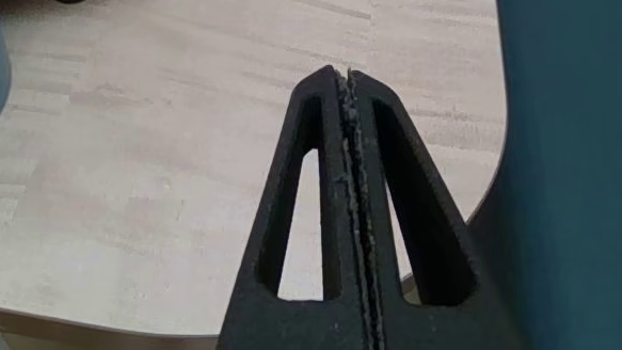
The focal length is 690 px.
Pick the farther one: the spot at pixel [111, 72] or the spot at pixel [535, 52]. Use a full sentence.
Comparing the spot at pixel [535, 52] and the spot at pixel [111, 72], the more distant object is the spot at pixel [535, 52].
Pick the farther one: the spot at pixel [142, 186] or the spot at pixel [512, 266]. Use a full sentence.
Comparing the spot at pixel [512, 266] and the spot at pixel [142, 186], the more distant object is the spot at pixel [512, 266].
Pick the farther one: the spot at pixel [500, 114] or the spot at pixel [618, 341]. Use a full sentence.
Comparing the spot at pixel [618, 341] and the spot at pixel [500, 114], the more distant object is the spot at pixel [618, 341].
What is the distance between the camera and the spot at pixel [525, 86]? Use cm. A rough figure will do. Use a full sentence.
Seen from the camera, the spot at pixel [525, 86] lies at a depth of 75 cm.
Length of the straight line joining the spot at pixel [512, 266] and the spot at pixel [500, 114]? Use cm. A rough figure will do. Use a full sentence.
Going straight from the spot at pixel [512, 266] to the spot at pixel [500, 114] covers 32 cm.
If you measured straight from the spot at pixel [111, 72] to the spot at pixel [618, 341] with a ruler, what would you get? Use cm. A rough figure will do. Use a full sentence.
The segment joining the spot at pixel [111, 72] and the spot at pixel [618, 341] has a length of 47 cm.
